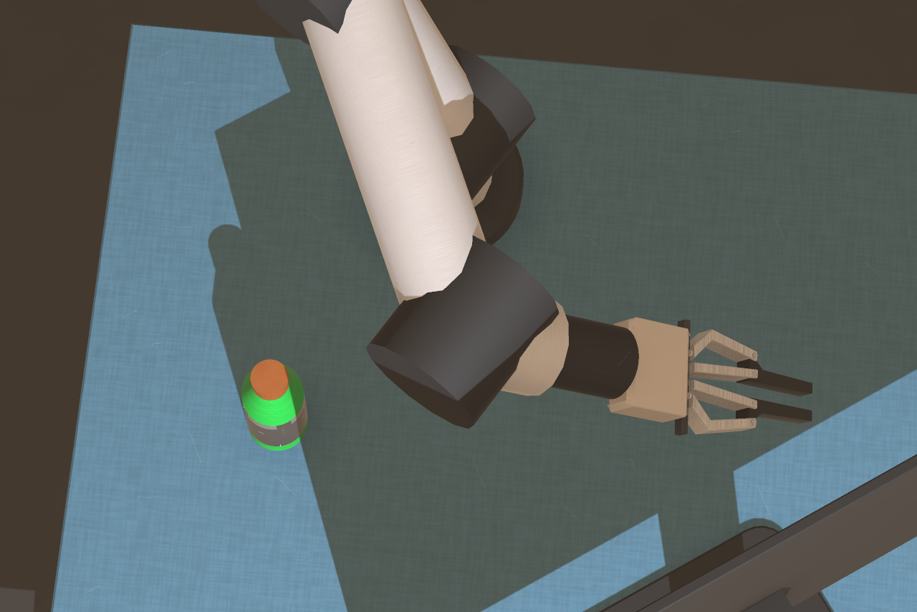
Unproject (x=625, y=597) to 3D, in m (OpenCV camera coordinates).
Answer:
(0.136, 0.237, 2.364)

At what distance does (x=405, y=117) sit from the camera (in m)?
2.129

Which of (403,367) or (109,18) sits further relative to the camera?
(109,18)

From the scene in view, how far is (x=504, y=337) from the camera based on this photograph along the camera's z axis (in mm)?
2116

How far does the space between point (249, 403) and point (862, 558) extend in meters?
0.500

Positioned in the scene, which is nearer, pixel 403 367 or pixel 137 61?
pixel 403 367

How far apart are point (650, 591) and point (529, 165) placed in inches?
15.12

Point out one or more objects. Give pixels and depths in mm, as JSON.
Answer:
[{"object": "bottle", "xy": [274, 405], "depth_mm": 2304}]

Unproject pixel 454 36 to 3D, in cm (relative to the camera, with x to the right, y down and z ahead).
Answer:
(-0.4, -30.6, 329.9)

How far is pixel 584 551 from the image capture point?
7.821 ft

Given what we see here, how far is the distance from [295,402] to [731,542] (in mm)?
377

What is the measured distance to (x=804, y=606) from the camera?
2361 mm

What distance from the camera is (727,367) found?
7.478 ft

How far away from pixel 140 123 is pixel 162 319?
6.98 inches

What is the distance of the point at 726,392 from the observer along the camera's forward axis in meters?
2.274

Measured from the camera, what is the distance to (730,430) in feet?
7.475

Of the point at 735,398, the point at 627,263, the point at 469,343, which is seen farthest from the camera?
the point at 627,263

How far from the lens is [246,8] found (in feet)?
10.851
